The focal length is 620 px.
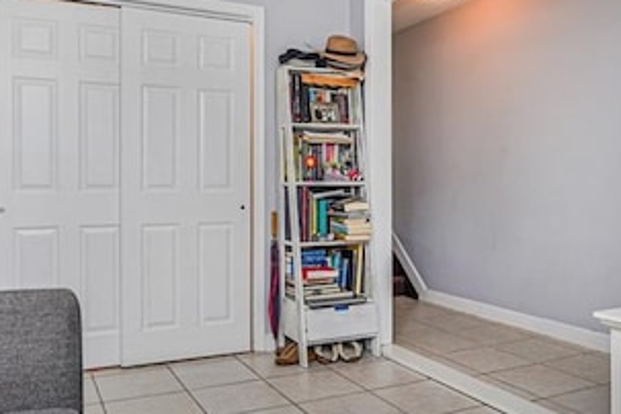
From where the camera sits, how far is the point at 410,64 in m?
5.48

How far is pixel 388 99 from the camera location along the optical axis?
12.6 ft

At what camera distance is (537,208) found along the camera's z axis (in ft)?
14.1

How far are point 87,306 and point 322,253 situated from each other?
1.38 metres

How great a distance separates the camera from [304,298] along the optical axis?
360 cm

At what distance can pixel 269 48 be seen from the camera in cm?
381

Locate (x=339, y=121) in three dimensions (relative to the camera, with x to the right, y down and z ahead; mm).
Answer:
(172, -526, 3765)

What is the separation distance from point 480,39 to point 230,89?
2080 millimetres

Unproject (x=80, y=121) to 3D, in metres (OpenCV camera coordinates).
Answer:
(-1.28, -0.48, 3.41)

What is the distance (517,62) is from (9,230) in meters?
3.45

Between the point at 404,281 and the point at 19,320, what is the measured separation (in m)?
4.30

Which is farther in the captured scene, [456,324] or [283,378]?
[456,324]

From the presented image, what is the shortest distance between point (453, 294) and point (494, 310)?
49 cm

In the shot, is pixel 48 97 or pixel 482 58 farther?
pixel 482 58

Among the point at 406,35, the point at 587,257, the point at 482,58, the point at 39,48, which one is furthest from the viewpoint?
the point at 406,35

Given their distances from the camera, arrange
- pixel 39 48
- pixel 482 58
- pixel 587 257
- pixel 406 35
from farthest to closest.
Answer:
pixel 406 35, pixel 482 58, pixel 587 257, pixel 39 48

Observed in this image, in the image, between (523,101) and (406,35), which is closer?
(523,101)

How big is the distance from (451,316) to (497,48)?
203 cm

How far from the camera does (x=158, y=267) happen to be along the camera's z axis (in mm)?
3643

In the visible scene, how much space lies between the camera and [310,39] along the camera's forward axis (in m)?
3.93

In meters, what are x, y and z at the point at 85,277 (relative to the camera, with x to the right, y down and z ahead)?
(-1.26, 0.39, 3.48)

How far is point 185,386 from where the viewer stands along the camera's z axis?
3.27 metres

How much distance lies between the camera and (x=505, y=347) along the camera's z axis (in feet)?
12.8
